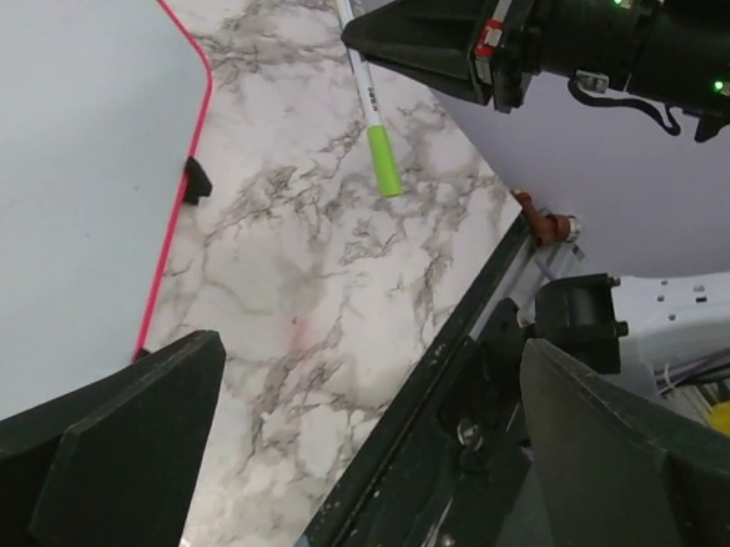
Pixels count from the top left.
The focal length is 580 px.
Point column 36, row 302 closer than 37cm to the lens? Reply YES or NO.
YES
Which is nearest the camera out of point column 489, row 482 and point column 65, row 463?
point column 65, row 463
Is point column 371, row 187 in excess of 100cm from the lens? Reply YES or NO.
NO
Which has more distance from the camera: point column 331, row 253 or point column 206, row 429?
point column 331, row 253
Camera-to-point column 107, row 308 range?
33.2cm
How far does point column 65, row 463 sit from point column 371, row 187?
52.9cm
